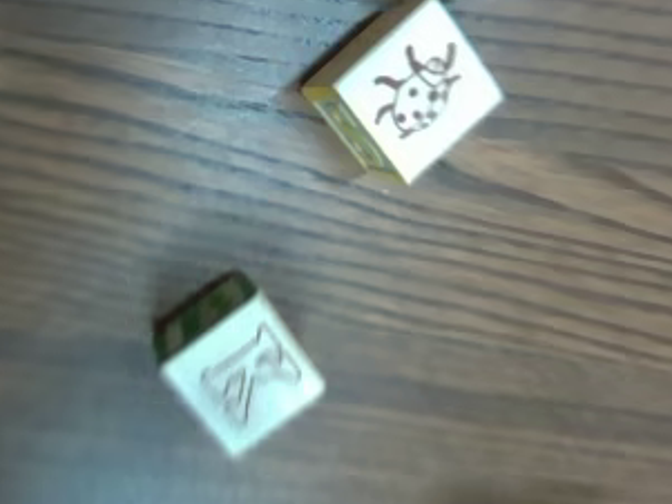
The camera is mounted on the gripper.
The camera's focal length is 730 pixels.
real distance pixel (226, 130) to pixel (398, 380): 8.8 centimeters.
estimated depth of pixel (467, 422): 22.4 centimeters.
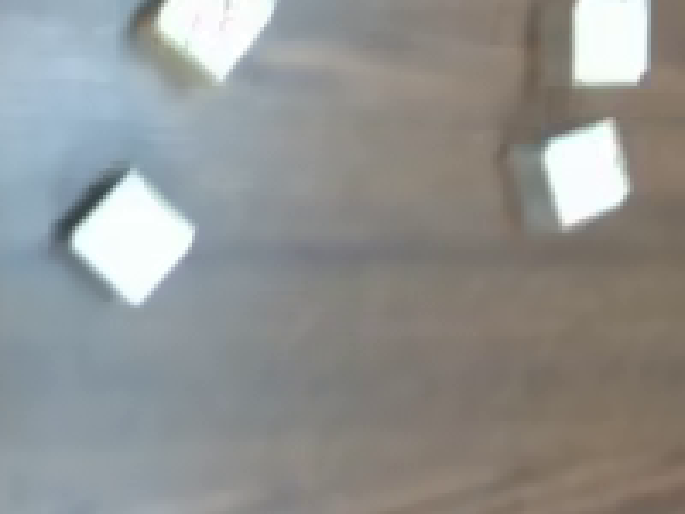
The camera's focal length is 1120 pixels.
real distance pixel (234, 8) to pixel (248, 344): 12.0 centimeters.
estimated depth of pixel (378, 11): 40.9 centimeters.
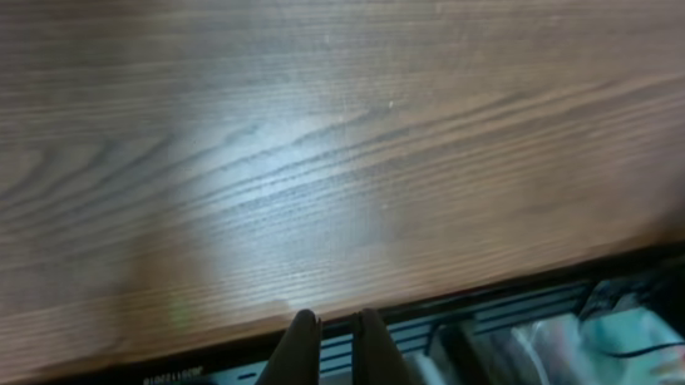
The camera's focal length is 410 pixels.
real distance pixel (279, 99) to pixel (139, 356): 25.1 centimeters.
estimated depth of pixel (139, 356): 33.1 centimeters.
